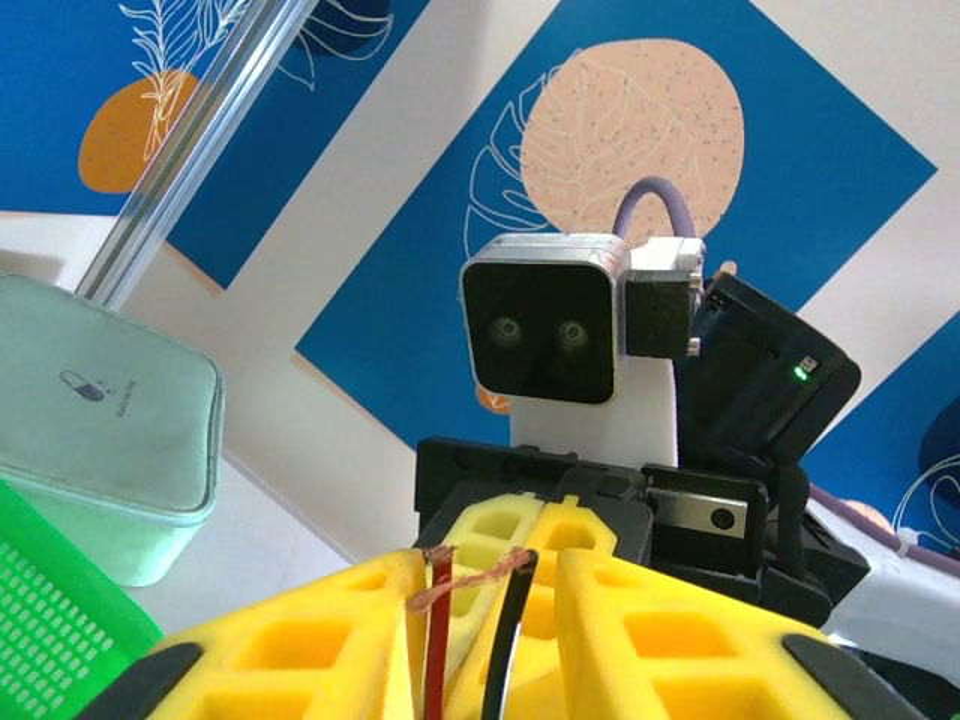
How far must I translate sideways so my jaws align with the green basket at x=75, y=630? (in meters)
left: 0.251
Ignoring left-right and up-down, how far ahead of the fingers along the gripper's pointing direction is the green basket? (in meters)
0.179
